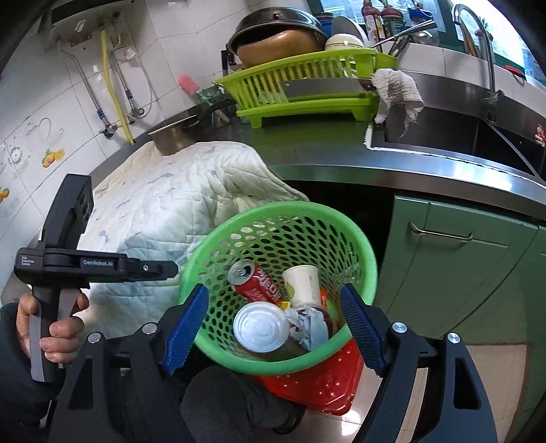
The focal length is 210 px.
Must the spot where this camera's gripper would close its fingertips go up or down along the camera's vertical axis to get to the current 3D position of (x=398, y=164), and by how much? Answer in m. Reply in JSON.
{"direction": "up", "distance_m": 0.137}

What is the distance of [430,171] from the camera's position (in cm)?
22.6

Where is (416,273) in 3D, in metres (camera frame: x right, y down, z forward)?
(0.301, 0.086, 0.359)

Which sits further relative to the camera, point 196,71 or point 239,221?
point 196,71

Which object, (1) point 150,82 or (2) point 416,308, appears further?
(1) point 150,82

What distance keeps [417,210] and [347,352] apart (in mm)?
308

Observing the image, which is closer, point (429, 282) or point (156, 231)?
point (156, 231)

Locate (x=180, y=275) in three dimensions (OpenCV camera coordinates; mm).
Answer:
(-159, 75, 333)

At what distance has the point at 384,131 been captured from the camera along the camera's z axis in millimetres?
343

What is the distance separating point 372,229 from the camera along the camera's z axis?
0.372 meters

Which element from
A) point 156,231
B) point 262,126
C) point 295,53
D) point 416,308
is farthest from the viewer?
point 262,126

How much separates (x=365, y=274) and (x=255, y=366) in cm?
15.7

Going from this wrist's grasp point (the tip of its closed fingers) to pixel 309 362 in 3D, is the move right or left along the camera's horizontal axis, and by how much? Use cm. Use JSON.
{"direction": "right", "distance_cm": 3.4}

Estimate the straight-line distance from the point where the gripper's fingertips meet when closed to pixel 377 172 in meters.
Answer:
0.236

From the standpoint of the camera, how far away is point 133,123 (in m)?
0.622

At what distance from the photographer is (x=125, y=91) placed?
1.677ft

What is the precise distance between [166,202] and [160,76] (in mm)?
661

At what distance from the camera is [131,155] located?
633 millimetres

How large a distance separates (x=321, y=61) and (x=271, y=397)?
0.700 metres

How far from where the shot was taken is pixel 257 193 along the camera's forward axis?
403 millimetres

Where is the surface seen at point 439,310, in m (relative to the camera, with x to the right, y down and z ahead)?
(0.443, 0.207, 0.398)

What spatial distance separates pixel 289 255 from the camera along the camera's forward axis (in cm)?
41.7

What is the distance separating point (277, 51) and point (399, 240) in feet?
1.583

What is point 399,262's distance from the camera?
36.3 centimetres

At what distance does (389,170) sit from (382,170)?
0.010 metres

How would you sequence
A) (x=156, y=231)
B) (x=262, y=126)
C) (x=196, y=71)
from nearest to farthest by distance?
(x=156, y=231), (x=262, y=126), (x=196, y=71)

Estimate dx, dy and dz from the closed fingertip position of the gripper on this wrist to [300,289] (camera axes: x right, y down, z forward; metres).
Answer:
(0.050, 0.066, 0.234)
